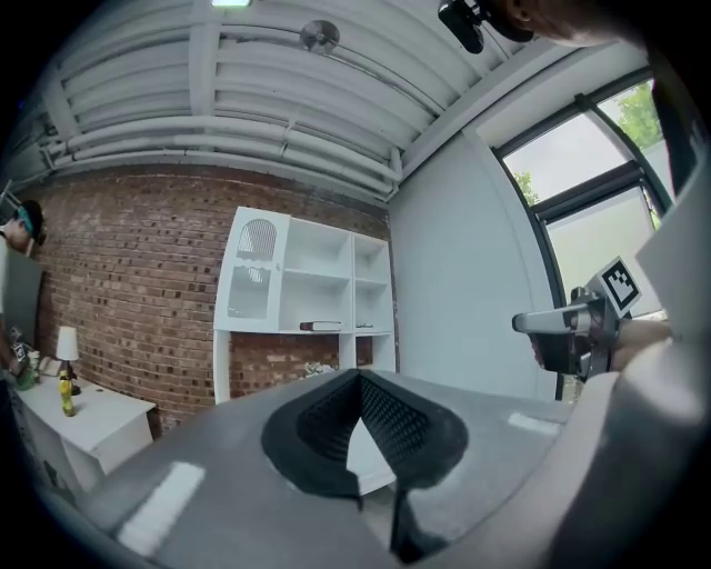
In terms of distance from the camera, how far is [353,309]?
95.9 cm

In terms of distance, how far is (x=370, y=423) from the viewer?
8.8cm

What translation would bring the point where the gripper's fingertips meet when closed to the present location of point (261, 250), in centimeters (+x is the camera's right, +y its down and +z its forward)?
(-49.3, -23.0, 66.6)

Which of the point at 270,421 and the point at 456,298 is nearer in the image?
the point at 270,421

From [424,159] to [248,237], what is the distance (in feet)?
4.948

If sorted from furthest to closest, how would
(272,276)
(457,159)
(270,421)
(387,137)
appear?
(387,137)
(457,159)
(272,276)
(270,421)

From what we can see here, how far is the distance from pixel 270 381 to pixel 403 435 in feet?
3.758

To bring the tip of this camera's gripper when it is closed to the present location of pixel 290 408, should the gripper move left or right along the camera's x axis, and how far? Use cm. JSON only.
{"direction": "left", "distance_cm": 3.8}

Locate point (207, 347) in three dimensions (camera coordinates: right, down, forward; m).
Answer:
(-0.905, 0.375, 0.779)

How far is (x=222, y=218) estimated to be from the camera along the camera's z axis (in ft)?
3.178

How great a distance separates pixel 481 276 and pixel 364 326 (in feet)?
2.631

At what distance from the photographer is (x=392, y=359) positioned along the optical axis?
1.006 meters

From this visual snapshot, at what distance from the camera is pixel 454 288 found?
102.5 cm

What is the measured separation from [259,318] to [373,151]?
169.8cm

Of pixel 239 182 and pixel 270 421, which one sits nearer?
pixel 270 421

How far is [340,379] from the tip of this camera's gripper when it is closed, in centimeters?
2.3

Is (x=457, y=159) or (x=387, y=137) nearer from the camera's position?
(x=457, y=159)

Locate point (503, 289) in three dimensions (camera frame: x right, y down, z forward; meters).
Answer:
(0.804, 0.023, 0.748)

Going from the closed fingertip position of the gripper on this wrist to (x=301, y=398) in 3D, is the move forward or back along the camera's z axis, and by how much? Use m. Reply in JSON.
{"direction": "back", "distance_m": 0.036}

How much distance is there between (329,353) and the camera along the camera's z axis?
1124 mm

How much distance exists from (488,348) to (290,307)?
1.214 metres

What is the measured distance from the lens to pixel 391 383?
0.289 feet

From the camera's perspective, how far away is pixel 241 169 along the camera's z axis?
1.093 meters

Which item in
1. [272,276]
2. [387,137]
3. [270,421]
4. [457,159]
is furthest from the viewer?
[387,137]

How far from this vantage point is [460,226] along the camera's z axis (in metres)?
1.004

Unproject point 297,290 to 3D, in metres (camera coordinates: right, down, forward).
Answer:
(-0.390, 0.035, 1.057)

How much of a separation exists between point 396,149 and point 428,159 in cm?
32.9
